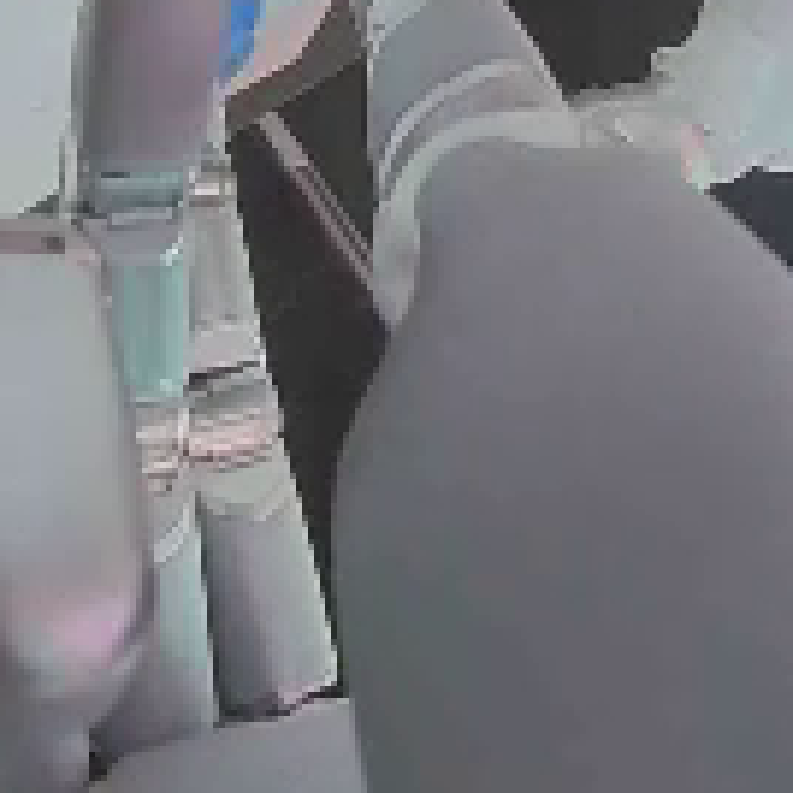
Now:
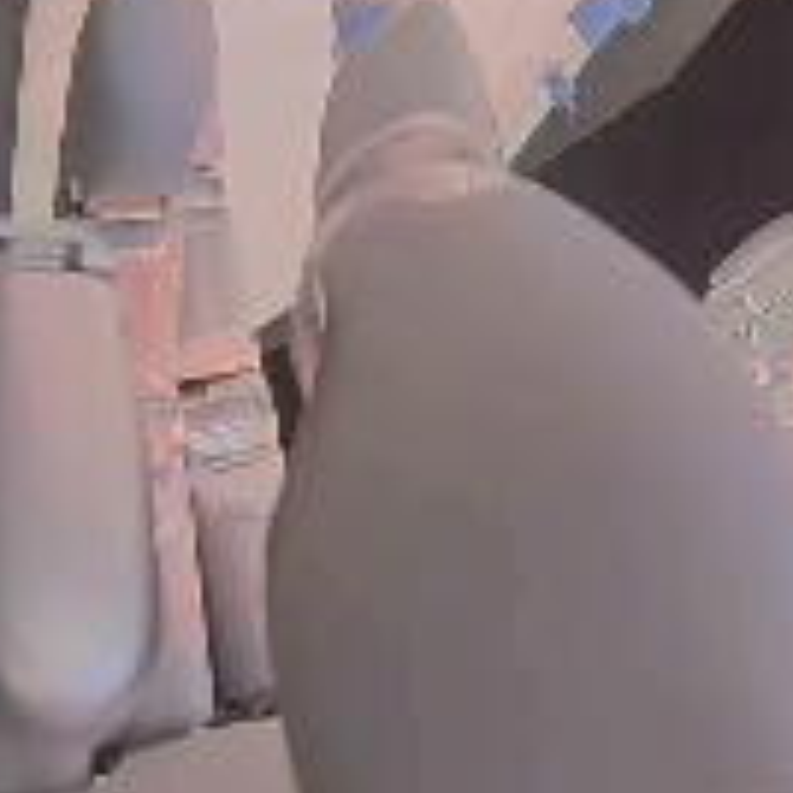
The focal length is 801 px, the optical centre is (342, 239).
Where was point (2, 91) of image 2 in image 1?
out of view
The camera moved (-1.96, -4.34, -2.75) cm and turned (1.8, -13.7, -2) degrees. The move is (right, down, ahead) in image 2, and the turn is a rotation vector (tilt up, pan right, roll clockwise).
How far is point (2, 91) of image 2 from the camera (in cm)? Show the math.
In image 1: out of view, so can't triangulate
Depth ≈ 16.7 cm
